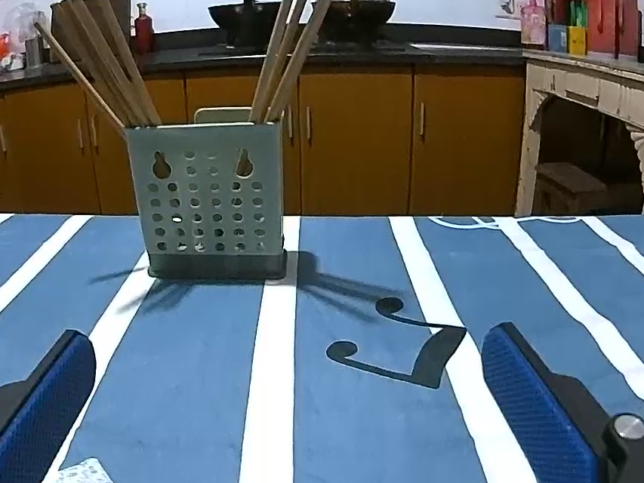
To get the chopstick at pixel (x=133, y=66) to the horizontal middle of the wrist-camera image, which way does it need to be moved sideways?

right

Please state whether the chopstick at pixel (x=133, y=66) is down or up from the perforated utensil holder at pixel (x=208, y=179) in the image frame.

up

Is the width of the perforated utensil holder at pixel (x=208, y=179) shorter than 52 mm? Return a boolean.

false

